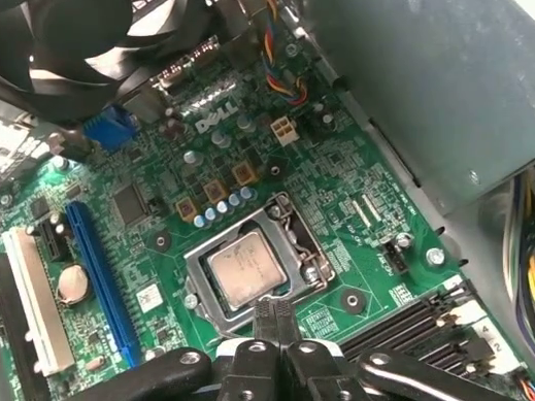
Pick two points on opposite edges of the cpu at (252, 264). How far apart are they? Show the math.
Actual size ≈ 3.2 cm
Edges: (219, 284), (272, 253)
Size in pixels = √((272 − 219)² + (284 − 253)²) = 61 px
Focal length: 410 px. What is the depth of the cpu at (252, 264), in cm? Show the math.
Depth = focal length × actual size / size in pixels = 410 × 3.2 / 61 = 21.5 cm
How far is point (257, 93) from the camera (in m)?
0.233
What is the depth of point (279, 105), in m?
0.227
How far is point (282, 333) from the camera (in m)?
0.125
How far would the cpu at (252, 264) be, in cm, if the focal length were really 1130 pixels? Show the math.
Depth = focal length × actual size / size in pixels = 1130 × 3.2 / 61 = 59.3 cm
